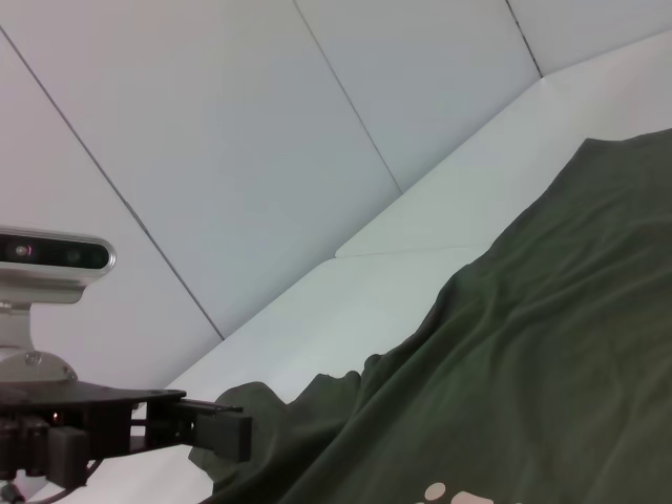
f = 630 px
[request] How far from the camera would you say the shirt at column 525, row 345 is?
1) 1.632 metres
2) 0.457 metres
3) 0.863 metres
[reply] 2
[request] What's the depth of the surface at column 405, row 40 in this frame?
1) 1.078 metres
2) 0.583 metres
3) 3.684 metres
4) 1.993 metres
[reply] 1
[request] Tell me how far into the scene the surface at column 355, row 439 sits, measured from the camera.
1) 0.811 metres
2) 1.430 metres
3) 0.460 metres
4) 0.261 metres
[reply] 3
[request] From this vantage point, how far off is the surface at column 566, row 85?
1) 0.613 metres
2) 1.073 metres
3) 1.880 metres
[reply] 2
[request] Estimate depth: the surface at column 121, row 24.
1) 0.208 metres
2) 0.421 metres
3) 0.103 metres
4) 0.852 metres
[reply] 4
